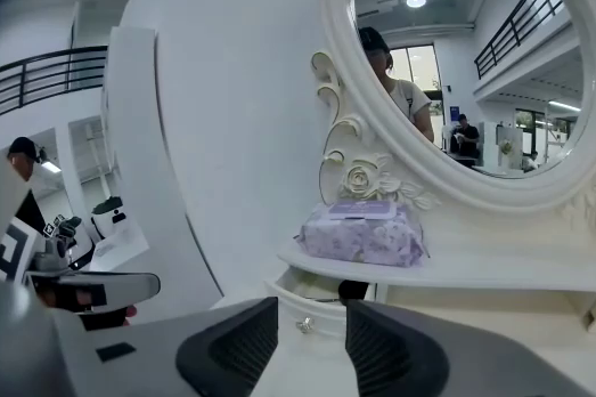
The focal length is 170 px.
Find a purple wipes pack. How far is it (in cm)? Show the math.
Pixel: (361, 233)
Opposite edges: (304, 223), (420, 237)
Span in pixels = √((420 − 304)² + (237 − 223)²) = 117 px
Physical span ≈ 15.0 cm
Distance from the camera = focal length × physical span ÷ span in pixels = 170 × 15.0 ÷ 117 = 21.8 cm
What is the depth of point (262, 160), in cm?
42.4
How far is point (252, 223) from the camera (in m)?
0.544
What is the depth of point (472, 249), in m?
0.212
